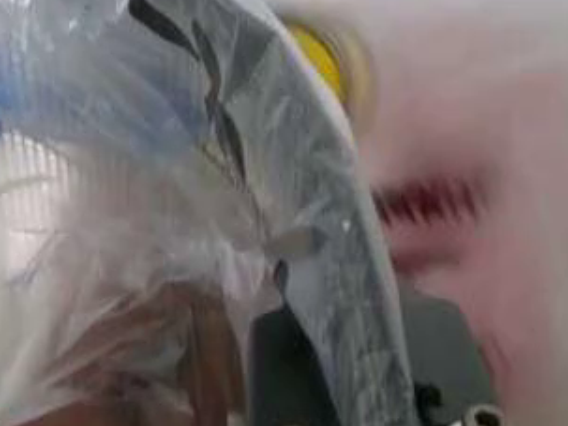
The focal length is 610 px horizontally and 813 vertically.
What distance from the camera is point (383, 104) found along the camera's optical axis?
0.29 meters

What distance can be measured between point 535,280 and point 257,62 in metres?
0.21

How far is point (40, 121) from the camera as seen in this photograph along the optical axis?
0.542ft

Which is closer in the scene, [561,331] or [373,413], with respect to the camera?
[373,413]

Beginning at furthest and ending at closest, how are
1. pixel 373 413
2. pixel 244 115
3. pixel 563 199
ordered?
pixel 563 199 → pixel 244 115 → pixel 373 413

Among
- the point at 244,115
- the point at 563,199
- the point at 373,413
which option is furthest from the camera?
the point at 563,199

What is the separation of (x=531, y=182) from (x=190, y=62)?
187 millimetres

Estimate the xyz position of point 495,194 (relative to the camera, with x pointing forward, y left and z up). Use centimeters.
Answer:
(27.8, -9.6, 0.6)

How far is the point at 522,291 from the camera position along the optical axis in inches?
11.14

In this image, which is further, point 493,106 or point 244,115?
point 493,106

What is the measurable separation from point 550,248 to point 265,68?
0.20 meters

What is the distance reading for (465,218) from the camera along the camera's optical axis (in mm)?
289

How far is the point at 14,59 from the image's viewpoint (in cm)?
15.5

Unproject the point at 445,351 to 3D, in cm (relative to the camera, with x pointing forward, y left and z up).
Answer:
(10.9, -2.9, -1.9)

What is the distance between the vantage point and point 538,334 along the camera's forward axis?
11.19 inches

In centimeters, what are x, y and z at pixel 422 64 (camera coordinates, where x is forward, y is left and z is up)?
(27.6, -6.1, 4.9)

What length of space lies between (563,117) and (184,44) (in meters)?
0.18

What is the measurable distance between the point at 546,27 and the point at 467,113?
41mm

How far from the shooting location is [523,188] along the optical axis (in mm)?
271

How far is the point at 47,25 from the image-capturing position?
0.15 m

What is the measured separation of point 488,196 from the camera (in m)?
0.28

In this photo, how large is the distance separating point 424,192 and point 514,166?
0.141ft
